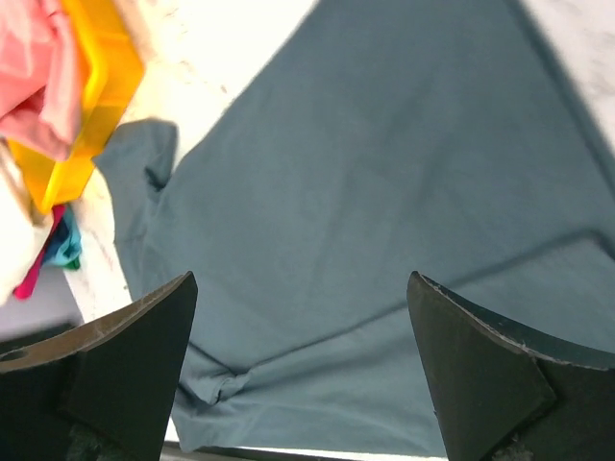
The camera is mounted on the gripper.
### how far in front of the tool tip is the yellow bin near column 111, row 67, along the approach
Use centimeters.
31.2 centimetres more.

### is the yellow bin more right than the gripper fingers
no

